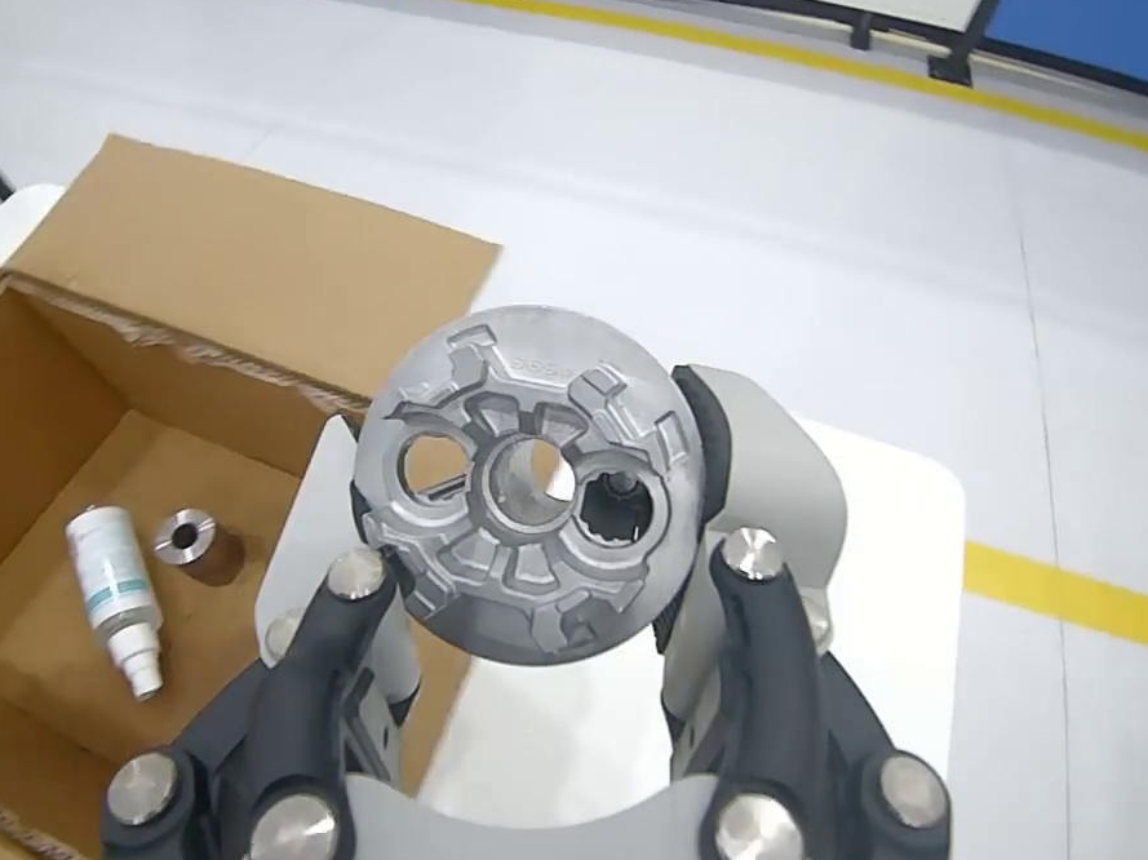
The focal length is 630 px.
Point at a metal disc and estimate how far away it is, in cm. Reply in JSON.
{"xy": [524, 429], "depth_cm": 10.1}
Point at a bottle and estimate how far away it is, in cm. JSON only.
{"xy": [112, 593], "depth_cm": 37.7}
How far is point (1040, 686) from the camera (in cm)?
98.9
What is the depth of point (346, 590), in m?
0.088
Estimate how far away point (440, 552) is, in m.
0.099
